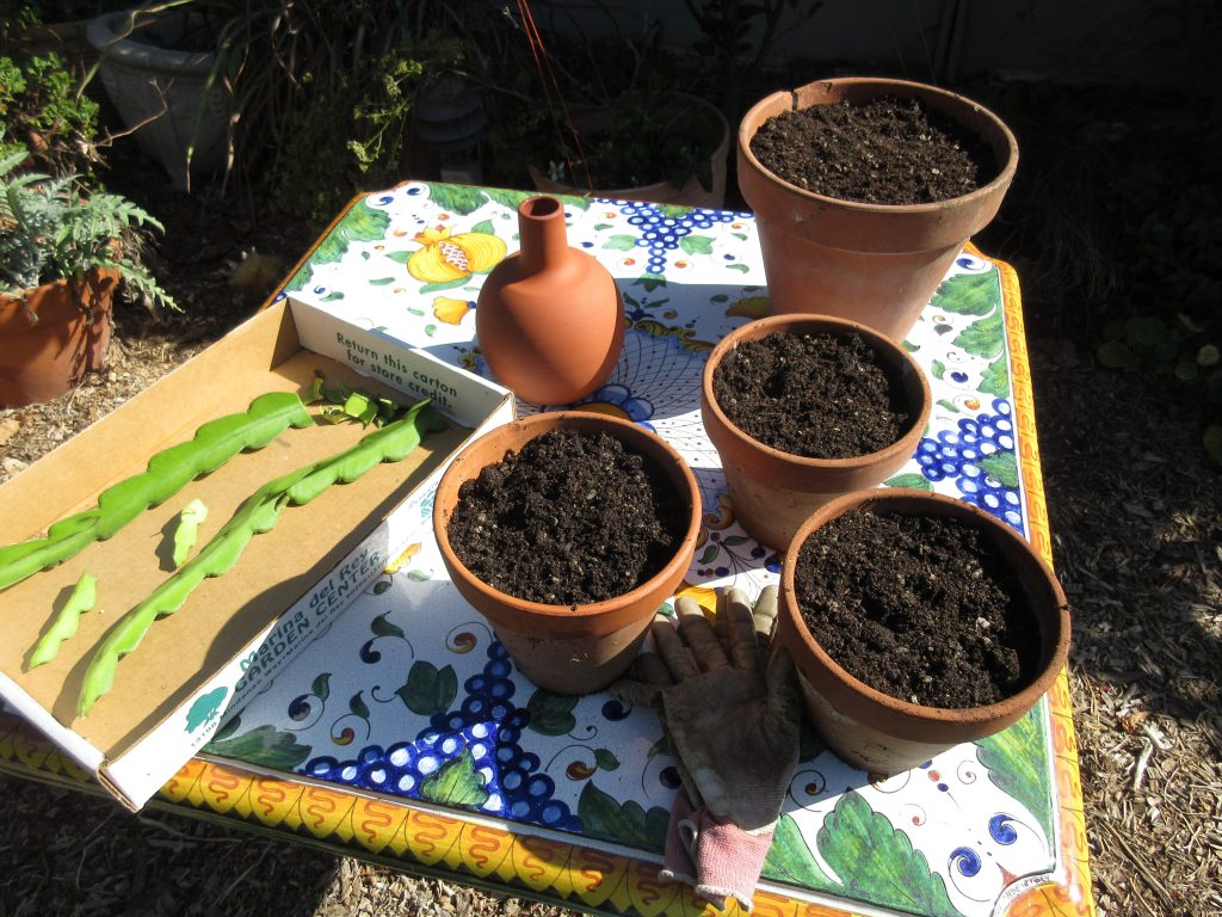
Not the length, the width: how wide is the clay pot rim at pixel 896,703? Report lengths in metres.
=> 0.184m
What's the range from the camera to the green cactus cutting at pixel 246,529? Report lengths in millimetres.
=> 949mm
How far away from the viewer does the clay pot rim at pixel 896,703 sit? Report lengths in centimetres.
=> 75.0cm
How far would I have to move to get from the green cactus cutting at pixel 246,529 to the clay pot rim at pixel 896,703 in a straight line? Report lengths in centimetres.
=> 49.5cm
